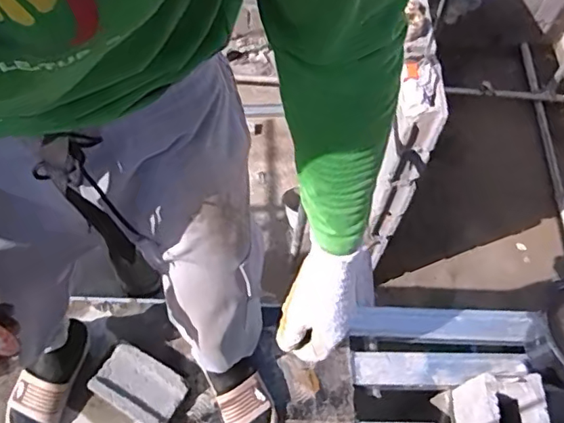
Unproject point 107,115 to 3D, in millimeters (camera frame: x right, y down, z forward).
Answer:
(-141, -77, 441)

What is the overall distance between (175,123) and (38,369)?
83.8 cm

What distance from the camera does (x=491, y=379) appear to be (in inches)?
41.69

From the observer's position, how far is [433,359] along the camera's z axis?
1233 mm

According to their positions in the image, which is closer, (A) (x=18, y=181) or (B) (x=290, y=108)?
(B) (x=290, y=108)

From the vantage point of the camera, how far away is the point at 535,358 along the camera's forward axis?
1226 mm

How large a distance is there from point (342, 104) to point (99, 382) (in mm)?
958

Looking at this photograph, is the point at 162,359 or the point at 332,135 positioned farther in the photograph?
the point at 162,359

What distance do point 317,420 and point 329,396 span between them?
0.058 metres

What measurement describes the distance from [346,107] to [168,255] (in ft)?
1.093

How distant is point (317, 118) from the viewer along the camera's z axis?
40.7 cm

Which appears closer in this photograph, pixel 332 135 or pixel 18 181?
pixel 332 135

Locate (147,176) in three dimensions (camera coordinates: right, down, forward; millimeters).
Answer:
(-138, -35, 551)

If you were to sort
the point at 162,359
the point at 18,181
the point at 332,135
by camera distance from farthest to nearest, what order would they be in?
1. the point at 162,359
2. the point at 18,181
3. the point at 332,135

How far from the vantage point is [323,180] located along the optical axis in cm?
44.6

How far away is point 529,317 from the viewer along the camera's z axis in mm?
1277

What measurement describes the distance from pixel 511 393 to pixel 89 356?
2.945 ft

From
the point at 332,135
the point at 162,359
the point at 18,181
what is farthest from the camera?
the point at 162,359

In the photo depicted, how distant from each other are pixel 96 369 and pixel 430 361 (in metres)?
0.755

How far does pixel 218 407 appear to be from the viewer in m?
1.138

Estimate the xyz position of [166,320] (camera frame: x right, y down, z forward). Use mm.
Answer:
(-272, 258, 1245)

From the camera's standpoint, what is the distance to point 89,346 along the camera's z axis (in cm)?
117.5

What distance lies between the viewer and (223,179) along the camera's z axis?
580mm
